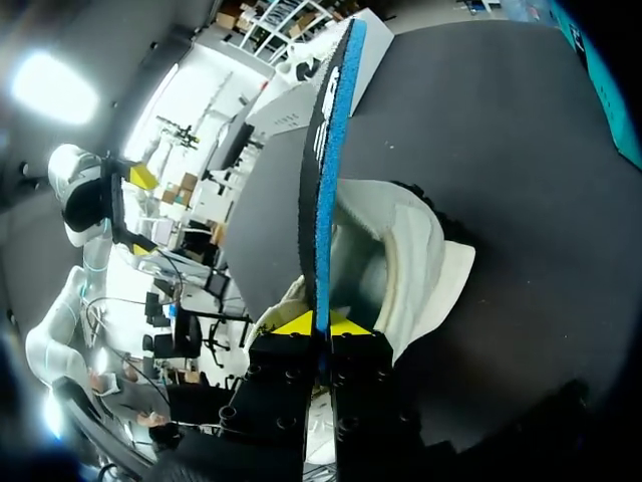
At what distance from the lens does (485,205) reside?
14.3 cm

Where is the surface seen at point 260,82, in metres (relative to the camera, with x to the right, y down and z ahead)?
(-1.391, -3.435, 3.684)

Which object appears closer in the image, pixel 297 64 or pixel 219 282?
pixel 297 64

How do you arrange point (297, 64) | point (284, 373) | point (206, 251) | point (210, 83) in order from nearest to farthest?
point (284, 373), point (297, 64), point (206, 251), point (210, 83)

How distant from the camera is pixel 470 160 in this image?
160mm

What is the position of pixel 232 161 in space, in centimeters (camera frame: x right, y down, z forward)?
(-61.7, -51.6, 129.5)

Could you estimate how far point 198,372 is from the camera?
9.942 feet

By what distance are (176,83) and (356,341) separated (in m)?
5.042

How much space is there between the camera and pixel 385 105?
26.7 centimetres

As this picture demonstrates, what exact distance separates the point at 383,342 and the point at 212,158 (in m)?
2.493

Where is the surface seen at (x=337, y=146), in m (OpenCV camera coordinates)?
(0.005, -0.030, 0.066)

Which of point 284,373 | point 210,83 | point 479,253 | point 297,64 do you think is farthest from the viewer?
point 210,83

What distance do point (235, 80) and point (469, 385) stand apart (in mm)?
5138

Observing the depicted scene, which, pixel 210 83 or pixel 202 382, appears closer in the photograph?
pixel 202 382

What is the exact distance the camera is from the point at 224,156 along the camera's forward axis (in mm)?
1330

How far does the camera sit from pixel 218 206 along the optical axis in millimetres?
3303

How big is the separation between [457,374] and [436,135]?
239mm

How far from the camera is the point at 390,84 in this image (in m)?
0.270

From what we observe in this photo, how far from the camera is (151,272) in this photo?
4.916 feet

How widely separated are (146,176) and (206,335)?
3.313 metres

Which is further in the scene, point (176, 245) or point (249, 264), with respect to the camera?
point (176, 245)

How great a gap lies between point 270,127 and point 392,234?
0.545 m

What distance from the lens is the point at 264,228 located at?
1.416ft
